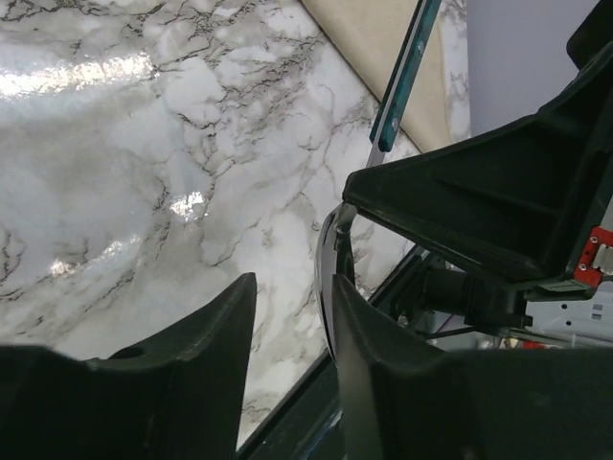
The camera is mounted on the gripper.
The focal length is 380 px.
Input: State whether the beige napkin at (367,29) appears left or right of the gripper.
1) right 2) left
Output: 1
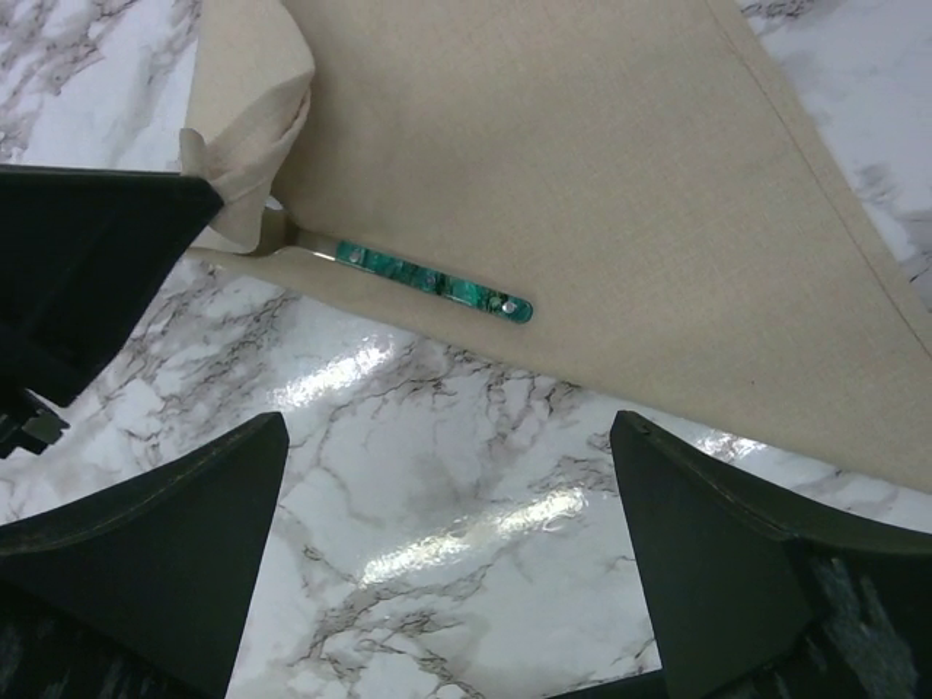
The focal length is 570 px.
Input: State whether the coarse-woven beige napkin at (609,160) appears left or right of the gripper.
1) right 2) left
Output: 1
